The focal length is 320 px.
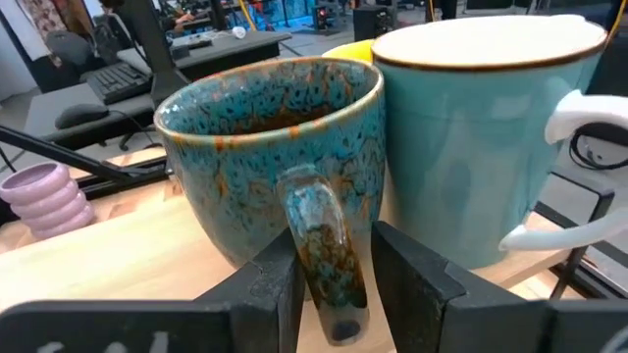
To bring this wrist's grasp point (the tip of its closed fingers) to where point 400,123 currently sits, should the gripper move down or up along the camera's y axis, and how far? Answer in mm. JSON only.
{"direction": "up", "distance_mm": 44}

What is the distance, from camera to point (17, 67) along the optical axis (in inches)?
154.29

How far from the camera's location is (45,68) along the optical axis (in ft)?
10.19

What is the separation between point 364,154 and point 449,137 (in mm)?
45

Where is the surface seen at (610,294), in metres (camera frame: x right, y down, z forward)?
(0.274, 0.106, 0.289)

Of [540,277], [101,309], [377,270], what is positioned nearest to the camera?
[101,309]

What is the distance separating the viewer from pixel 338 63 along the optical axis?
0.15 metres

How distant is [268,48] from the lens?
100.8cm

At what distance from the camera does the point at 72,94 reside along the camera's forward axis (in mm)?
1076

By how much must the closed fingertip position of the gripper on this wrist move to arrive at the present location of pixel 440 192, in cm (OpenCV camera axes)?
(5.3, -1.1, 4.7)

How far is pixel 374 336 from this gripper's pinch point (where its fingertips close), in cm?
8.5

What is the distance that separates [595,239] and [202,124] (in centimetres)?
18.2

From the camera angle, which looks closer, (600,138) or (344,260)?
(344,260)

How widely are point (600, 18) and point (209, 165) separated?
3.66 meters

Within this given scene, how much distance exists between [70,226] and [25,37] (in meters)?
4.25

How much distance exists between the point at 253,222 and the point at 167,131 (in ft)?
0.14

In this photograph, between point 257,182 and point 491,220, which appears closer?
point 257,182

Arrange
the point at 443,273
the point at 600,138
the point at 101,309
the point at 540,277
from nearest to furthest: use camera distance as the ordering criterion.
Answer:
the point at 101,309
the point at 443,273
the point at 540,277
the point at 600,138

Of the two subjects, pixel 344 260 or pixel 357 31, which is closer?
pixel 344 260

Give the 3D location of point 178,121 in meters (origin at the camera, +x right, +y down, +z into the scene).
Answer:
(-0.058, -0.025, 0.140)

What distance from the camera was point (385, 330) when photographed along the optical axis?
0.540ft

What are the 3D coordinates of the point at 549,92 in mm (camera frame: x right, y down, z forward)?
(91, -33, 120)

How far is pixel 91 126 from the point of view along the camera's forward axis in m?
0.80

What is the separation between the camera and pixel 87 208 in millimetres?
531

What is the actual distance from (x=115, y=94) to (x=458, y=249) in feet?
3.34

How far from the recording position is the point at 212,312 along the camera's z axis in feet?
0.11

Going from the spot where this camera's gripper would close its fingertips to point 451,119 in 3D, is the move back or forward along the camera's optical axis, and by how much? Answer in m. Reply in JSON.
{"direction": "forward", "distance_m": 0.020}
